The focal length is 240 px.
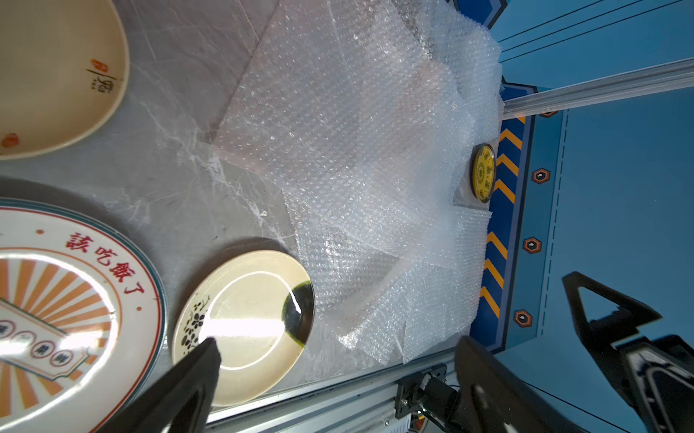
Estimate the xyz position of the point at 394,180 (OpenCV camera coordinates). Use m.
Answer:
(0.095, -0.052, 0.417)

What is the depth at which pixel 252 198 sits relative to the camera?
0.263 metres

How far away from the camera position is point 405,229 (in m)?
0.445

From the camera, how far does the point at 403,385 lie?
1.561ft

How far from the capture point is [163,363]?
0.220 metres

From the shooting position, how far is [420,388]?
0.514m

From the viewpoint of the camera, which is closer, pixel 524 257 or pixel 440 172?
pixel 440 172

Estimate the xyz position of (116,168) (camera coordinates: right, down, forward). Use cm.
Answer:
(-17.5, -3.3, 19.0)

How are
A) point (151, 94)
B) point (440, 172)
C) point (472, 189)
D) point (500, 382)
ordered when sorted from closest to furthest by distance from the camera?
point (500, 382) < point (151, 94) < point (440, 172) < point (472, 189)

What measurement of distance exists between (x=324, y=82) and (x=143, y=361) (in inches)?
12.82

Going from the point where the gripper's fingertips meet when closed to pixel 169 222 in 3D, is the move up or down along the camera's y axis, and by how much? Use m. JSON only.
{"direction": "up", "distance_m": 0.043}

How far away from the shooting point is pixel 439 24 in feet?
1.304

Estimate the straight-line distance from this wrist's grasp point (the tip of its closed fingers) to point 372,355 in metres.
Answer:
0.370

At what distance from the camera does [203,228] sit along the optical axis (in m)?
0.234

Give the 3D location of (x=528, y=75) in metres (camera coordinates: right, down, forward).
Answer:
(0.529, -0.359, 0.674)

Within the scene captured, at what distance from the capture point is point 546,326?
64.1cm

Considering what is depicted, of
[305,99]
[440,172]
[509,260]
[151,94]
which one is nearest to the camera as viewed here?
[151,94]

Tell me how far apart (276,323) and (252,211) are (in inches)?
5.11

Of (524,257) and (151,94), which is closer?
(151,94)

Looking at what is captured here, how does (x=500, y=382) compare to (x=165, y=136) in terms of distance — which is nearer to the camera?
(x=500, y=382)

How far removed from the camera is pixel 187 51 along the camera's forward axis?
0.216 metres

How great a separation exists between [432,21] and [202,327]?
50.7 cm

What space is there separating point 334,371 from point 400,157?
0.339 metres

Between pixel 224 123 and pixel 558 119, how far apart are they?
0.908 meters

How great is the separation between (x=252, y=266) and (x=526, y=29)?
74.6cm

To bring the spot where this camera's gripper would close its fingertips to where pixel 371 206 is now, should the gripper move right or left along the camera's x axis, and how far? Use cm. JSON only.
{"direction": "right", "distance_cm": 5.0}

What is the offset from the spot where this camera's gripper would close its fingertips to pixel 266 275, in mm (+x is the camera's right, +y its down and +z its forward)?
(-82, 16, 179)
